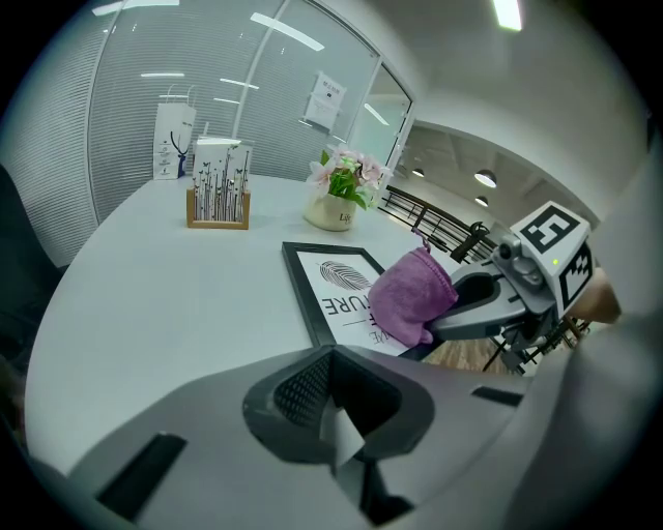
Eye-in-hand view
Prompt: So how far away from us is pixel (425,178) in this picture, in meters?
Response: 4.143

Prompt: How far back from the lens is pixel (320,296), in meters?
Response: 0.163

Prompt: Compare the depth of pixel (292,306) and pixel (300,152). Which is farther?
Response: pixel (300,152)

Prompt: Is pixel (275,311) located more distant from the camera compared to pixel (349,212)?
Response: no

